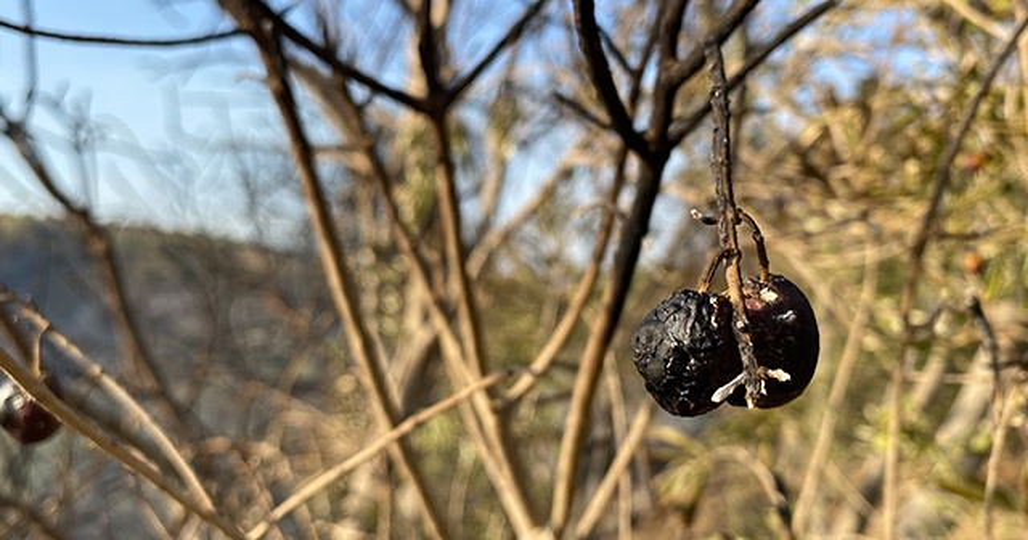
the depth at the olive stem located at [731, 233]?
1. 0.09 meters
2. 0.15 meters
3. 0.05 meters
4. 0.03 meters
2. 0.15 meters
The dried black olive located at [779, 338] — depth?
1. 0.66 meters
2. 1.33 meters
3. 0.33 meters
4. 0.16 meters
4. 0.16 meters
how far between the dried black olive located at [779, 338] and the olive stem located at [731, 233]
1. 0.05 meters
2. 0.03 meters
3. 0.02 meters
3. 0.02 meters
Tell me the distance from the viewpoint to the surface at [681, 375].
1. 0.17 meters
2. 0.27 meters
1. 0.17 meters
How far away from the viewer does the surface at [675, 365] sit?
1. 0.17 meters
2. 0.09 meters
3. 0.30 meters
1. 0.17 meters
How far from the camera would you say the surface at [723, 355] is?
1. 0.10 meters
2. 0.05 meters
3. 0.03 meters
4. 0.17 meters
4. 0.17 meters
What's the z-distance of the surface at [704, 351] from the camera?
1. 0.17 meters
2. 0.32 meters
1. 0.17 meters
